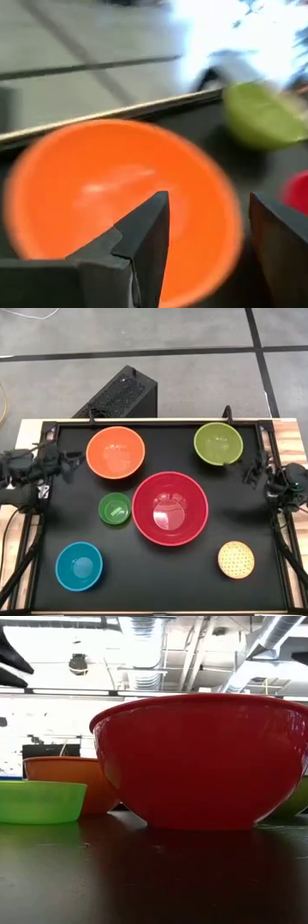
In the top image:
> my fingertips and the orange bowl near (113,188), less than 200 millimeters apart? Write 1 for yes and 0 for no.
0
